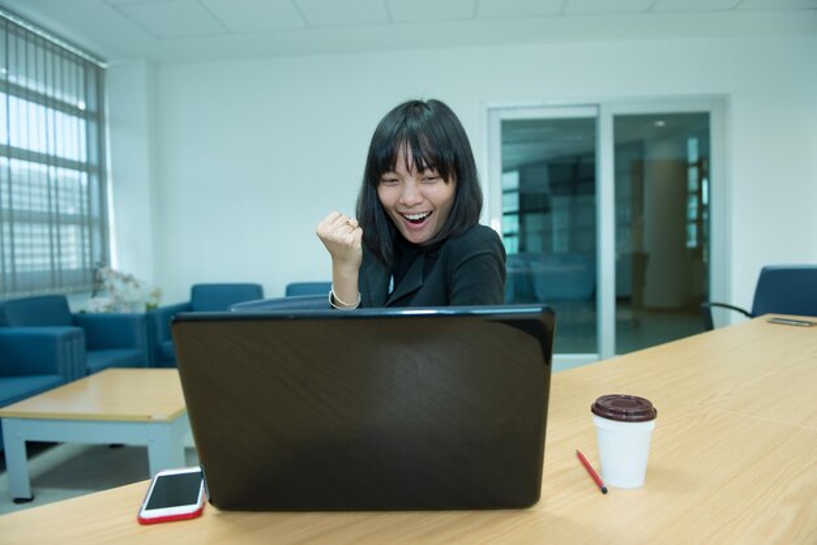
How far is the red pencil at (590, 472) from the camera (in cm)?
67.6
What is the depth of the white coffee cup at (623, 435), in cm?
64.0
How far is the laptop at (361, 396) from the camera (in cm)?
48.5
